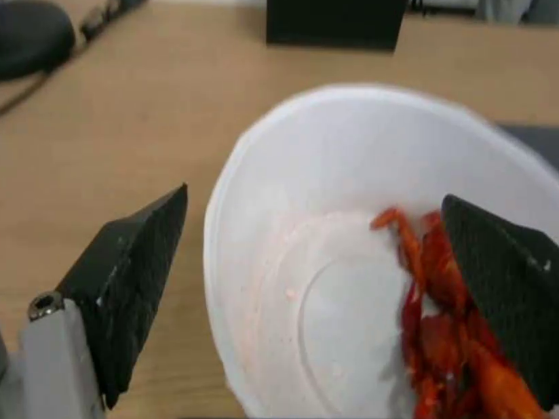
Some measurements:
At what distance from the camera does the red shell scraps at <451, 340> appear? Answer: 0.217 m
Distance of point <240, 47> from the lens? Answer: 0.492 m
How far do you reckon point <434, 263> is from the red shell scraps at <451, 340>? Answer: 0.053 m
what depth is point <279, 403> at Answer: 0.224 m
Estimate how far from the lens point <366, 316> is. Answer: 0.264 m
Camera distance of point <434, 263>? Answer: 0.256 m
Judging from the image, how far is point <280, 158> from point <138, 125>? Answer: 0.222 m
